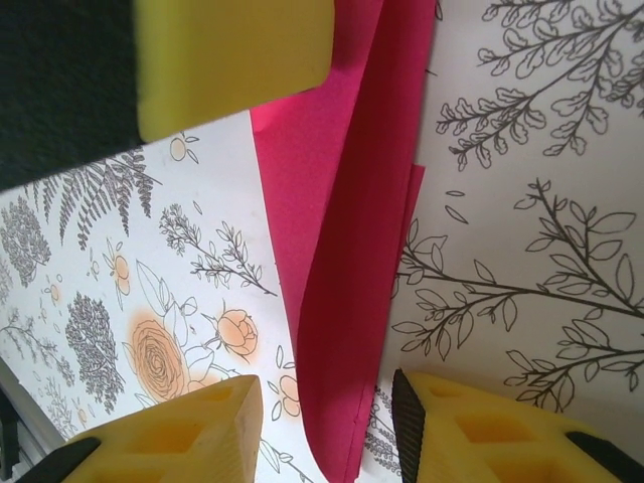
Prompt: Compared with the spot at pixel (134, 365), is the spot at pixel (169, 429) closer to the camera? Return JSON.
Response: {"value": true}

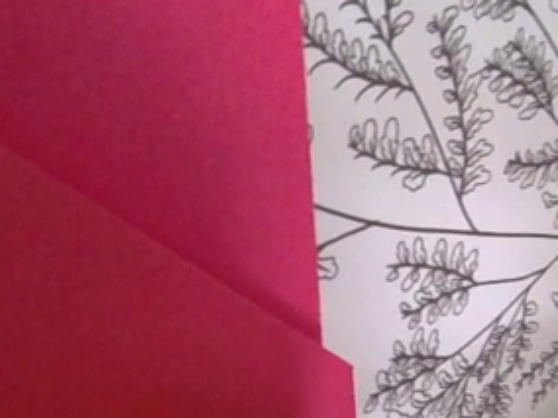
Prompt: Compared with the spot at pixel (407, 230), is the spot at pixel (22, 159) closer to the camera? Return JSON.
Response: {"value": true}

